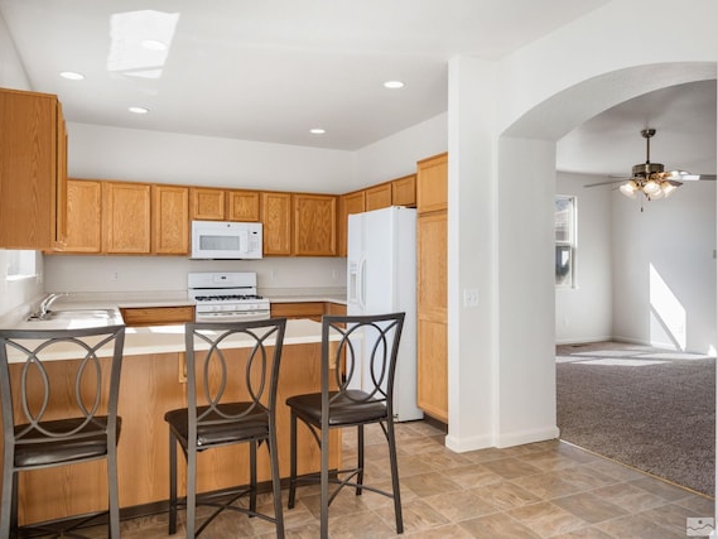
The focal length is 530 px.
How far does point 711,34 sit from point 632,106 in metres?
2.55

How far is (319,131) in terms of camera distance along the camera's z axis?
5786 millimetres

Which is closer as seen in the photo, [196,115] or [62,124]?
[62,124]

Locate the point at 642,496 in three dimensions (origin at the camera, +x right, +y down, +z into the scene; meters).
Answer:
(1.59, 1.27, 2.98)

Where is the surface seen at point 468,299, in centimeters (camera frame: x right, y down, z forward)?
(78, 21, 377)

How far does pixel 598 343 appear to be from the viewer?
8511 millimetres

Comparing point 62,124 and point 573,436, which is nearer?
point 62,124

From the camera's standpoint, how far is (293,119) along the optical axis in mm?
5305

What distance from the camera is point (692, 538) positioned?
2.51 metres

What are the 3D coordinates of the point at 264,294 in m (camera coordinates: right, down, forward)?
(-1.14, 0.30, 6.39)

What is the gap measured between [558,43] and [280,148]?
3.80m

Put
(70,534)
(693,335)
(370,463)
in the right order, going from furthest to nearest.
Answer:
1. (693,335)
2. (370,463)
3. (70,534)

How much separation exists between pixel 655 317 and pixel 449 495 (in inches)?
259

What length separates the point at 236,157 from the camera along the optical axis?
20.4 feet

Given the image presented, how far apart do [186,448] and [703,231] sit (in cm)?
779

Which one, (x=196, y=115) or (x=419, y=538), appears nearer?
(x=419, y=538)

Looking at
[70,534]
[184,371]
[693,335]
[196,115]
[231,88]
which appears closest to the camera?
[70,534]

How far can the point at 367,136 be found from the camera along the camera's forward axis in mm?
6023

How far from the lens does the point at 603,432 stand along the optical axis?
4092 millimetres

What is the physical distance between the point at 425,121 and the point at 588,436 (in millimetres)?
3226

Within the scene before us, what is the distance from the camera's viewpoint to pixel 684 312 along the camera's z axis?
307 inches

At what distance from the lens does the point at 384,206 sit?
541cm

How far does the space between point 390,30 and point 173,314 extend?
352 centimetres
